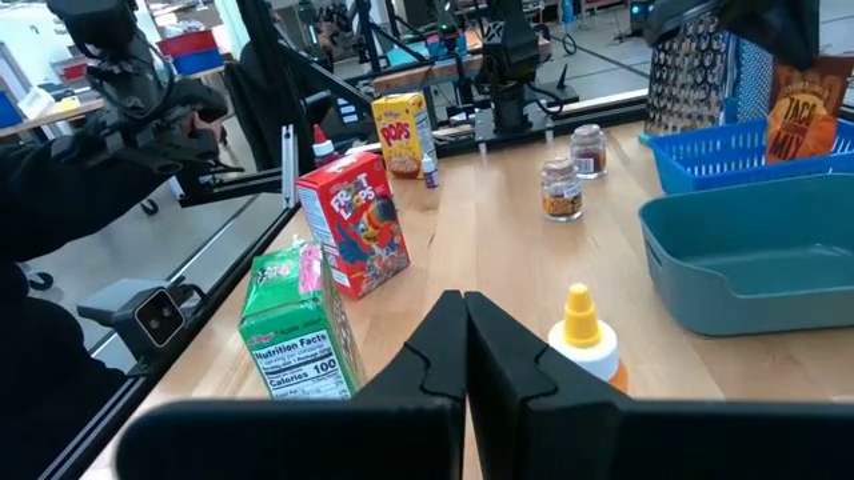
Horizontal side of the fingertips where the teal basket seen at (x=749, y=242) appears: right
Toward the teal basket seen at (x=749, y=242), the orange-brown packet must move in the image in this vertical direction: down.
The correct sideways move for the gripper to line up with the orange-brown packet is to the right.
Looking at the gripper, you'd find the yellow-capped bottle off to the right in this shot.
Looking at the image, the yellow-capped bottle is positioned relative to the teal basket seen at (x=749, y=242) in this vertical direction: down.
